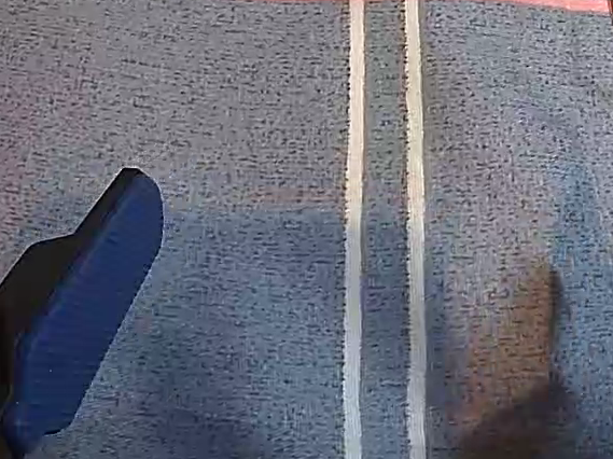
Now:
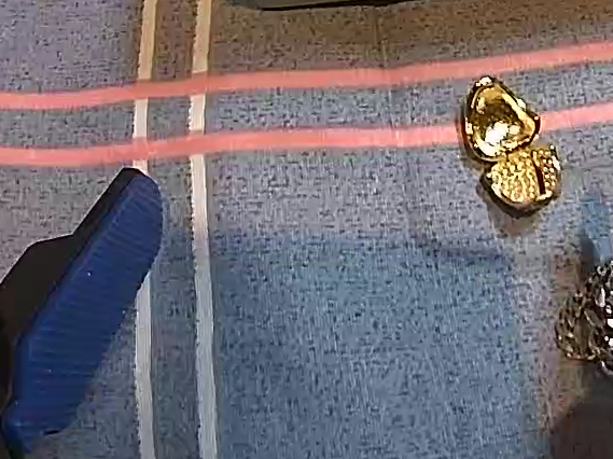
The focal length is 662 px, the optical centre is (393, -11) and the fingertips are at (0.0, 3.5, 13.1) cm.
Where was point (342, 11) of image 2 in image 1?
out of view
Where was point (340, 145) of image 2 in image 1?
[524, 1]
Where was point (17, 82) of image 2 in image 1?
out of view
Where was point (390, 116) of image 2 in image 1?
out of view
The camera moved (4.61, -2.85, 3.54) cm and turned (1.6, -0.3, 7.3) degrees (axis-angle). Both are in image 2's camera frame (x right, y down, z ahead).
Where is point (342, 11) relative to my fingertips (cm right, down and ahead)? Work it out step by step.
Match in image 1: out of view, so can't triangulate
Depth ≈ 15.0 cm
Right of the camera = (x - centre x) * depth / focal length = (342 - 393) * 15.0 / 662 = -1.2 cm
Down from the camera = (y - centre y) * depth / focal length = (11 - (-11)) * 15.0 / 662 = 0.5 cm
From the fingertips = (right, down, depth) - fingertips = (-1.2, 0.5, 15.0) - (0.0, 3.5, 13.1) = (-1.2, -3.0, 1.9) cm
Between the fingers? no
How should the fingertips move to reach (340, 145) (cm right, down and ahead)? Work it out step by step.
Match in image 1: (524, 1)
Lens distortion: small
With the camera's turn undone = (524, 1) rotated by (-1.6, 0.3, -7.3) degrees = (529, 2)
Parallax in x = 529 - 340 = 189 px
Pixels from centre = 529 - 393 = 136 px
Depth = (focal length * move right - pixels from centre * move ahead) / parallax = (662 * 4.61 - 136 * 3.54) / 189 = (3051.82 - 481.44) / 189 = 2570.38 / 189 = 13.6 cm
Right of the camera = (x - centre x) * depth / focal length = (340 - 393) * 13.6 / 662 = -1.1 cm
Down from the camera = (y - centre y) * depth / focal length = (145 - (-11)) * 13.6 / 662 = 3.2 cm
From the fingertips = (right, down, depth) - fingertips = (-1.1, 3.2, 13.6) - (0.0, 3.5, 13.1) = (-1.1, -0.3, 0.5) cm
Between the fingers? maybe
